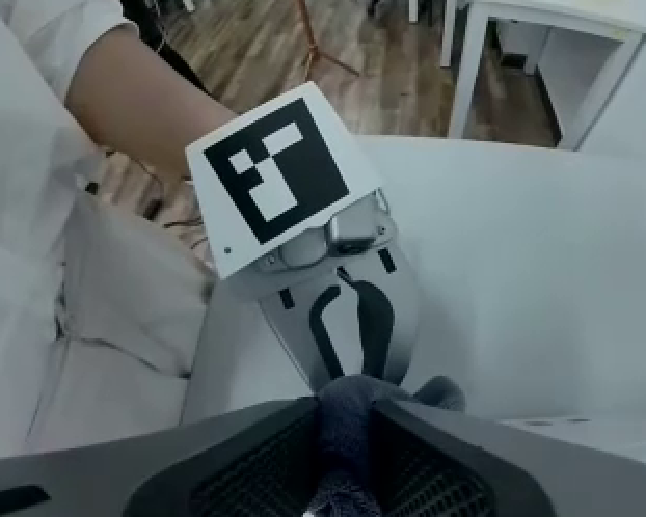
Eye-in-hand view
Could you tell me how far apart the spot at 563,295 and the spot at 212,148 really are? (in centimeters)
~41.0 cm.
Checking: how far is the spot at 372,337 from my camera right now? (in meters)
~0.213 m.
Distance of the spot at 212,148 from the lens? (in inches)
~5.2 in.
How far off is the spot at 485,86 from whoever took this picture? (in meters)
~1.377 m.
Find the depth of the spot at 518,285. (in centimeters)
~34.4 cm.
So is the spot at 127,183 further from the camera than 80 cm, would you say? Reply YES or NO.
YES.
